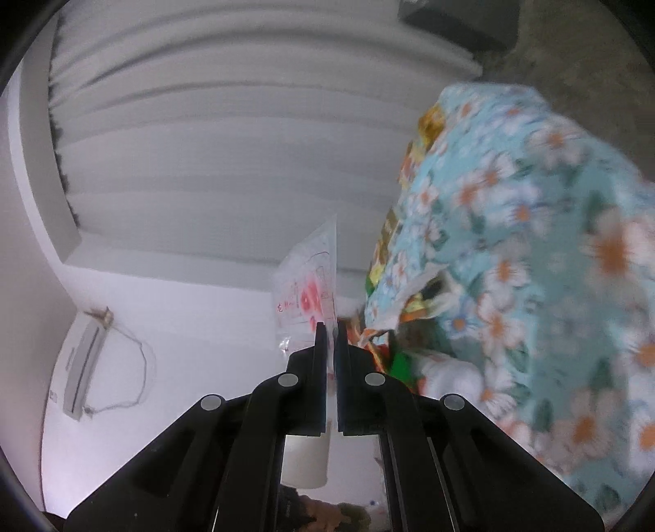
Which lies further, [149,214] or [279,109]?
[149,214]

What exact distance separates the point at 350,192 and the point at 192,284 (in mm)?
970

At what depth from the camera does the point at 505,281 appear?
0.193 meters

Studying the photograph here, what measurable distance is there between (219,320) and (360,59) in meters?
1.522

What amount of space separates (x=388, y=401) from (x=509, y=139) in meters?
0.258

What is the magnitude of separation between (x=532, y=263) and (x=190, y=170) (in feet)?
4.185

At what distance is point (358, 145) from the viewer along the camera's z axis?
966 mm

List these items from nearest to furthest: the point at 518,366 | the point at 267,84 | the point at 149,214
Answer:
the point at 518,366, the point at 267,84, the point at 149,214

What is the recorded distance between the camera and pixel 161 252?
51.46 inches

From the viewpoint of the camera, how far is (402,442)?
0.049m

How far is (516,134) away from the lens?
0.168 meters

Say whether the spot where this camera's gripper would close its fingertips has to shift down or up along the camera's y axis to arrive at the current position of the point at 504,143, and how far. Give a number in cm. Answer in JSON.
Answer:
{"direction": "up", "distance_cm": 16.6}

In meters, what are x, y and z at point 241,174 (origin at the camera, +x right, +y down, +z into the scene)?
(-0.423, -0.440, 1.039)

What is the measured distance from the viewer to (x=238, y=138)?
917mm

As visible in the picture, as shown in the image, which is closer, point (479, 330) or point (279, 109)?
point (479, 330)

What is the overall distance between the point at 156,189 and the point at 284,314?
1.312 metres

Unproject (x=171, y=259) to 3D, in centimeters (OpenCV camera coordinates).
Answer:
(-98.6, -6.5, 129.7)

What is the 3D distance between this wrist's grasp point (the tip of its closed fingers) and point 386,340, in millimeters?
157

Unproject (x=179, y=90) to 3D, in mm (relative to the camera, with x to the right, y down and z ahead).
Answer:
(-661, -772, 709)

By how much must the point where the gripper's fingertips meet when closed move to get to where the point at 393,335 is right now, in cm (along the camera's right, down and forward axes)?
(6.7, 3.7, 14.3)

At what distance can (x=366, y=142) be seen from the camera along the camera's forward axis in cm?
95.9

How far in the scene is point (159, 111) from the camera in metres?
0.751

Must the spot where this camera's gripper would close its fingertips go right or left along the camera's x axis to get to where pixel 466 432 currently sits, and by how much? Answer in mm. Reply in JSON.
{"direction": "right", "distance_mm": 35}

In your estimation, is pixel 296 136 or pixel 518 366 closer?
pixel 518 366

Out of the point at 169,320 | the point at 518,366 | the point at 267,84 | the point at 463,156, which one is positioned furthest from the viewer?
the point at 169,320

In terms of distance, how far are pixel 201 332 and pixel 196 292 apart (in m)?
0.336

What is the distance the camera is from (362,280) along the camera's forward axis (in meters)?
1.471
